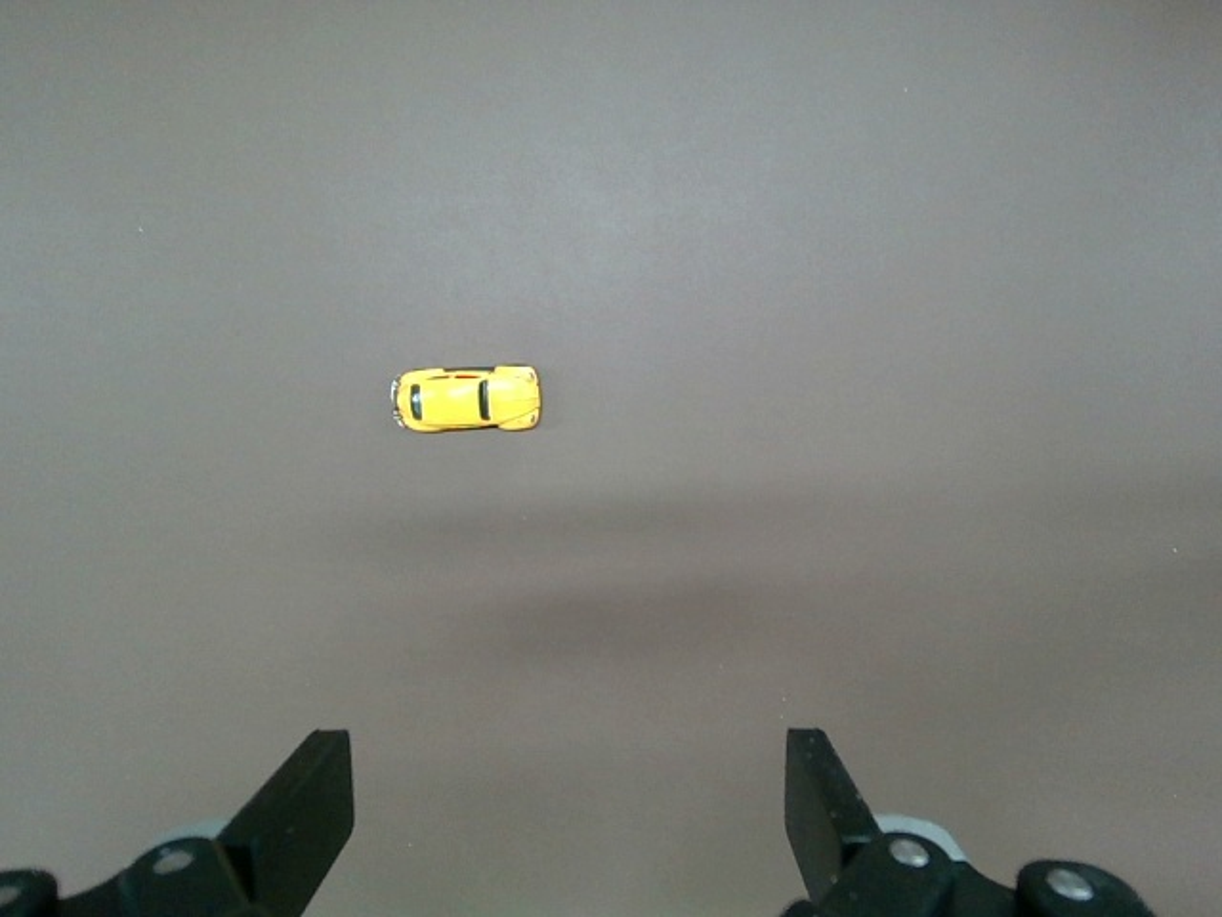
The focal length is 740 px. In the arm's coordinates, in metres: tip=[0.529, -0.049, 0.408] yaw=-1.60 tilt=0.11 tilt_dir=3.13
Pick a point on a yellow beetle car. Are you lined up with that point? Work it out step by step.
Yellow beetle car: at (468, 396)
Where the gripper would land: (602, 441)
Error right in the image ~ -0.095 m
Error up in the image ~ 0.040 m
Image right, in the arm's axes = (cos(yaw), sin(yaw)) = (cos(-1.60), sin(-1.60)) = (-0.029, -1.000)
Image up, in the arm's axes = (-sin(yaw), cos(yaw)) = (1.000, -0.029)
Move = error right * image right + error up * image up = -0.095 * (-0.029, -1.000) + 0.040 * (1.000, -0.029) = (0.043, 0.094) m
Goal = tip + move = (0.529, -0.049) + (0.043, 0.094) = (0.572, 0.045) m
Length of the move = sqrt(0.043**2 + 0.094**2) = 0.103 m
Lined up (within 0.02 m)? 0.103 >= 0.02, so no
